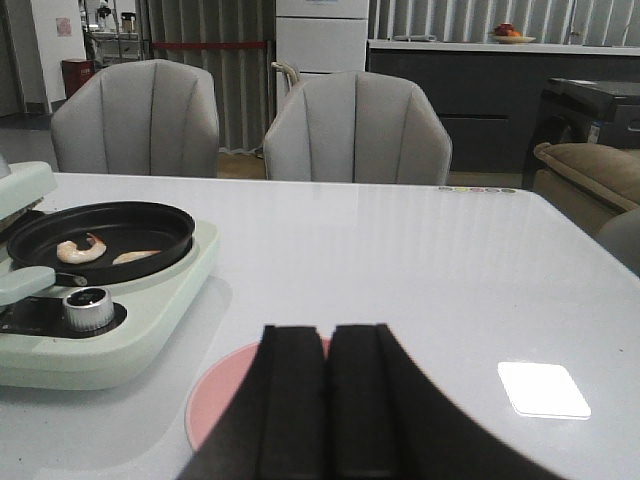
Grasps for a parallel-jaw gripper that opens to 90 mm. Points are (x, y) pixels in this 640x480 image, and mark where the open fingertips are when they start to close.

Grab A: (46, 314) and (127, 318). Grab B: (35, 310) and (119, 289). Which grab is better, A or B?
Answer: A

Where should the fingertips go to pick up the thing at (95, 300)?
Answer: [[47, 321], [128, 307]]

